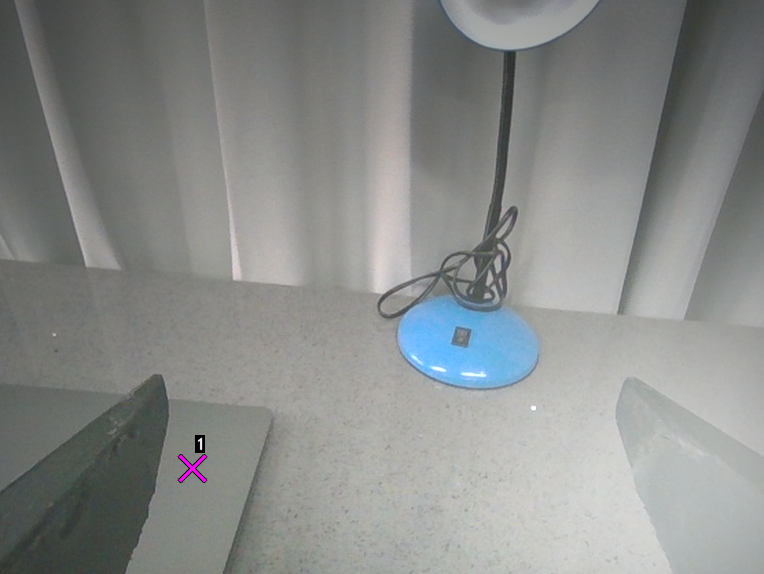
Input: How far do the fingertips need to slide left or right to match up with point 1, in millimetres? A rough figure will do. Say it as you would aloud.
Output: left one hundred seventeen millimetres
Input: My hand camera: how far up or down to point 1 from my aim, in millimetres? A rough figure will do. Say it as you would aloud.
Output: down two hundred sixty-five millimetres
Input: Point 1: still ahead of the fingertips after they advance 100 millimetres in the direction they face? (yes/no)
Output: yes
